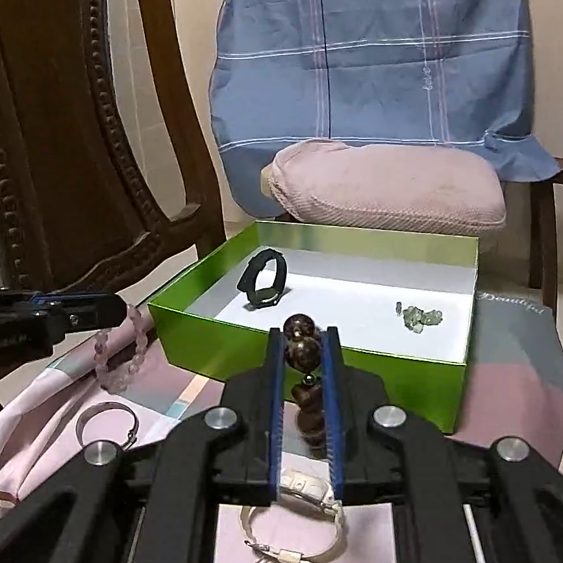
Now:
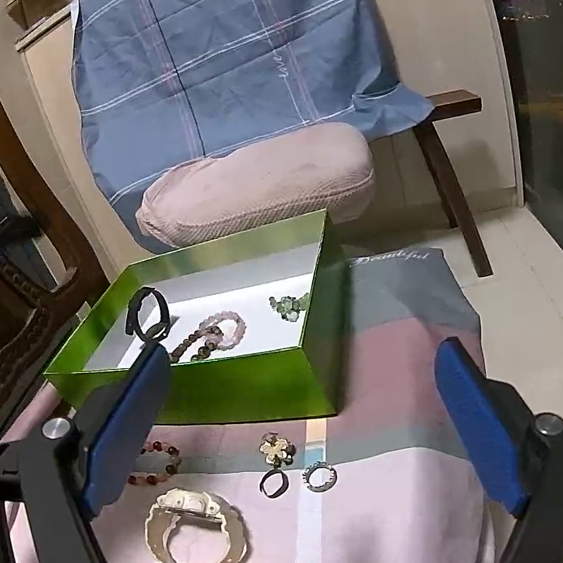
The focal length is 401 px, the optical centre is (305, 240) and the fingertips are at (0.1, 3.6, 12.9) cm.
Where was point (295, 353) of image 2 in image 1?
[453, 369]
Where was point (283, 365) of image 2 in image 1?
[412, 373]
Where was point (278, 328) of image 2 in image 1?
[402, 335]
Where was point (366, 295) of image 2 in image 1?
[490, 332]
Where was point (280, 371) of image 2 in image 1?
[406, 377]
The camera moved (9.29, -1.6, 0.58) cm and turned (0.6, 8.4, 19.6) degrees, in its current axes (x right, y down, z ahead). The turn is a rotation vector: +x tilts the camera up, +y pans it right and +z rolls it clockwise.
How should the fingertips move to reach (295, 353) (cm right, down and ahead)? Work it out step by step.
In image 1: (453, 369)
Lens distortion: too large to triangulate
Estimated depth: about 24.6 cm
Right of the camera: about -0.7 cm
Down from the camera: about 7.2 cm
From the fingertips = (right, down, depth) - fingertips = (-0.7, 7.2, 24.6) - (0.1, 3.6, 12.9) = (-0.8, 3.6, 11.7) cm
Would closing now pinch that exact spot? no
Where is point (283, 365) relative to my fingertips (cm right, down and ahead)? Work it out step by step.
In image 1: (412, 373)
Lens distortion: too large to triangulate
Estimated depth: about 25.2 cm
Right of the camera: about -1.5 cm
Down from the camera: about 8.2 cm
From the fingertips = (right, down, depth) - fingertips = (-1.5, 8.2, 25.2) - (0.1, 3.6, 12.9) = (-1.6, 4.6, 12.3) cm
Would closing now pinch that exact spot? no
